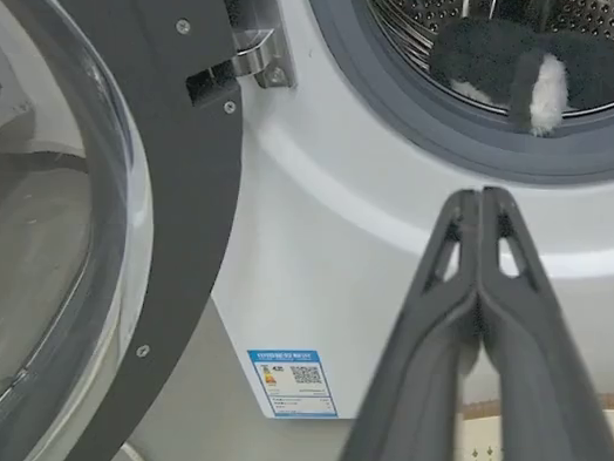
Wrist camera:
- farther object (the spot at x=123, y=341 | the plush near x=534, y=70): plush near x=534, y=70
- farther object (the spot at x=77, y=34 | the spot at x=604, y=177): spot at x=604, y=177
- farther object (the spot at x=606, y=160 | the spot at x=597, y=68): spot at x=597, y=68
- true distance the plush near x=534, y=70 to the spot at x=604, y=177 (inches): 4.7
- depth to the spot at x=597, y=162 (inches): 15.4
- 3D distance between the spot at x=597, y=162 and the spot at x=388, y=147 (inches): 6.3
